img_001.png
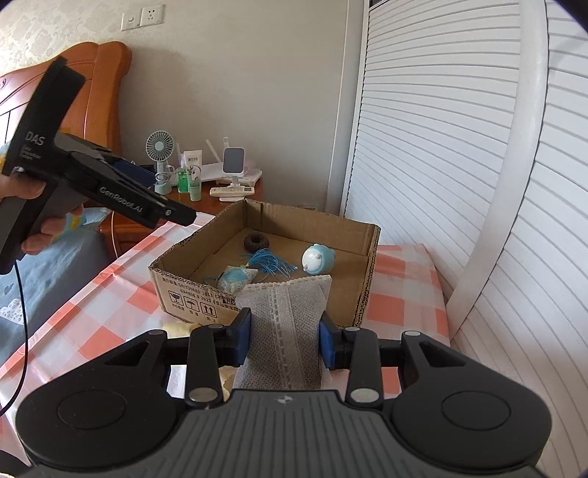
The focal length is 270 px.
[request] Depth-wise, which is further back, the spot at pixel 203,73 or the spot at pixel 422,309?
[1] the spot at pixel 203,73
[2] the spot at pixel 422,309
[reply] 1
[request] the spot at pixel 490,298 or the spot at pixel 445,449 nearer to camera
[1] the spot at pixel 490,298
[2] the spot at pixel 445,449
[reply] 2
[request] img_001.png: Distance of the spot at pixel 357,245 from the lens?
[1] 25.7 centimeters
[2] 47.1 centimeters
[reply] 2
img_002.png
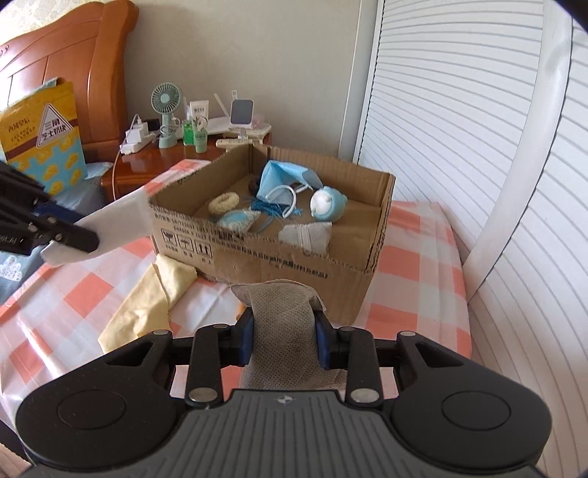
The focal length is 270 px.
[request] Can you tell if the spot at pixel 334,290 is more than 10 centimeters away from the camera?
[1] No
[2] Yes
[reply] 2
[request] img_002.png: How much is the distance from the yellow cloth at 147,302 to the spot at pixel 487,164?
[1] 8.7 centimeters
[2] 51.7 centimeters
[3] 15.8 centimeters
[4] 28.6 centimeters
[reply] 2
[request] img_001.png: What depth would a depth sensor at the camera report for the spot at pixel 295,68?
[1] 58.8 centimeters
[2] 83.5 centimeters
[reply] 2
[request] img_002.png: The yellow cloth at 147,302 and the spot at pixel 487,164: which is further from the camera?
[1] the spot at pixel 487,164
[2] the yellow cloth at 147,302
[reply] 1
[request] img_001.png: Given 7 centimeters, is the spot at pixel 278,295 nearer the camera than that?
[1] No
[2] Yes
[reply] 1
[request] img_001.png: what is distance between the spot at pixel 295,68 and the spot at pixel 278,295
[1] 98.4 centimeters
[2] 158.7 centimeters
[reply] 1
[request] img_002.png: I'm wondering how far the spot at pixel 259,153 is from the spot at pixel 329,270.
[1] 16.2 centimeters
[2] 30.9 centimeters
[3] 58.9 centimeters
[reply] 2
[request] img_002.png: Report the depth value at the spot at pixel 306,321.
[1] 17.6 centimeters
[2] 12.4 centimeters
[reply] 2
